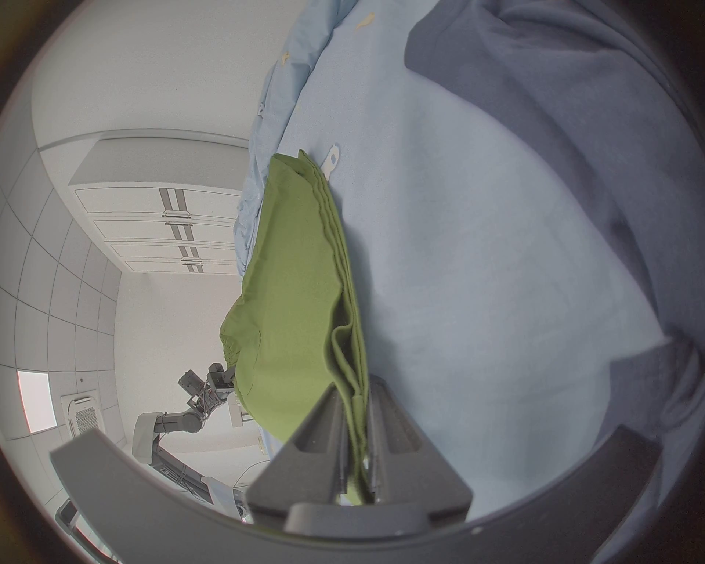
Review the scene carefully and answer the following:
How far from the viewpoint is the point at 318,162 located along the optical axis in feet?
0.525

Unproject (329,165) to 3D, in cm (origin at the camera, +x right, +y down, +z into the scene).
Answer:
(-1.7, -9.6, 14.0)

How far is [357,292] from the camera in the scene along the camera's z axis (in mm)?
100

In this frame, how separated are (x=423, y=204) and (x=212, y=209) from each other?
5.410ft

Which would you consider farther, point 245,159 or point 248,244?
point 245,159

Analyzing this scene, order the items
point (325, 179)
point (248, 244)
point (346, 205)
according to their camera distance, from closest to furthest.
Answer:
point (346, 205) < point (325, 179) < point (248, 244)

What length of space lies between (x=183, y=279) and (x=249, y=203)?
2431 mm

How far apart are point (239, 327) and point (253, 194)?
45.1 cm

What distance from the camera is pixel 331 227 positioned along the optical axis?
4.64 inches

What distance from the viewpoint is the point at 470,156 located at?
5.1 cm

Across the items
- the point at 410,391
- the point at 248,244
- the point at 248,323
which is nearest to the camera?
the point at 410,391

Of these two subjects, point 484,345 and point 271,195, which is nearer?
point 484,345

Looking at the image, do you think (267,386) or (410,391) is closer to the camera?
(410,391)

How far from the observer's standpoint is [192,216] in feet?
3.883

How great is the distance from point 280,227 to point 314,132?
11.8 centimetres

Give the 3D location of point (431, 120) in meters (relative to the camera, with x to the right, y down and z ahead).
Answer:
(0.034, -0.069, 0.062)

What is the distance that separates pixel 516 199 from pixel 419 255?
38mm

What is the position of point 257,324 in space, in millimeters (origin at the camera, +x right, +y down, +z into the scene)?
(-173, 76, 325)

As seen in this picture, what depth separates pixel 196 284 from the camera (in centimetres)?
217.3

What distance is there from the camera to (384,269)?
0.086 m

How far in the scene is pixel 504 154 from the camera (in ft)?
0.136

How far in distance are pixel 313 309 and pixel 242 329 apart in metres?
0.301

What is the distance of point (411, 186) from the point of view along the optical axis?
0.240 feet
